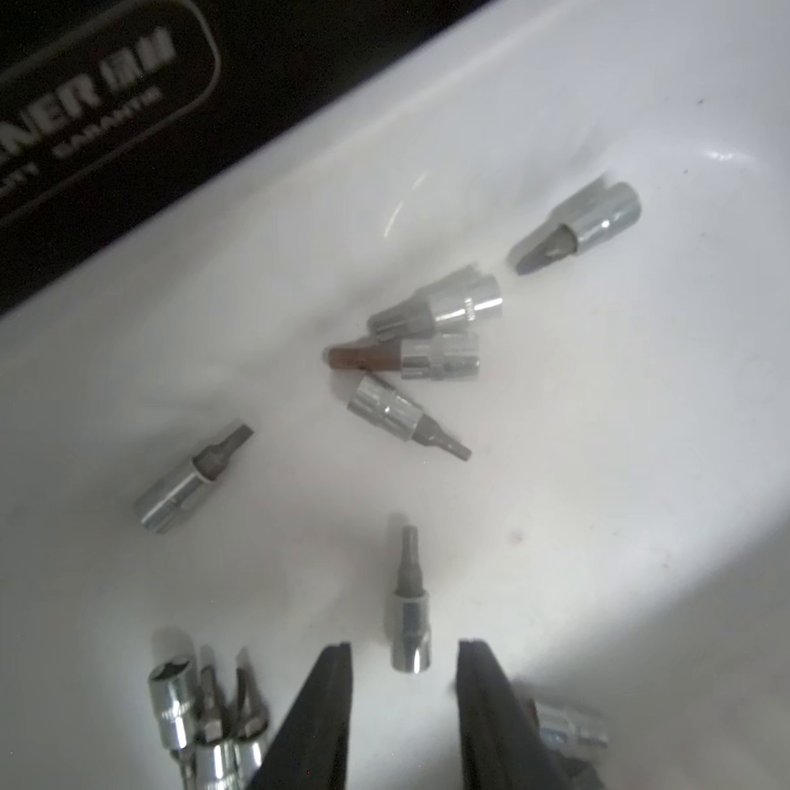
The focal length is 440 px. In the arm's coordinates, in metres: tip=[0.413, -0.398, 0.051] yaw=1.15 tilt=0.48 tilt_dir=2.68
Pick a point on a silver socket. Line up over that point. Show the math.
Silver socket: pixel (442, 357)
Where the gripper would land: (407, 601)
Error right in the picture ~ 0.009 m
Error up in the picture ~ 0.063 m
Picture right, in the arm's axes = (cos(yaw), sin(yaw)) = (cos(1.15), sin(1.15)) = (0.408, 0.913)
Picture up, in the arm's axes = (-sin(yaw), cos(yaw)) = (-0.913, 0.408)
Move = error right * picture right + error up * picture up = 0.009 * (0.408, 0.913) + 0.063 * (-0.913, 0.408) = (-0.054, 0.034) m
New position = tip + move = (0.413, -0.398) + (-0.054, 0.034) = (0.359, -0.364) m
Distance to move = sqrt((-0.054)**2 + 0.034**2) = 0.064 m
Lined up before the move (within 0.02 m)? 0.064 >= 0.02, so no
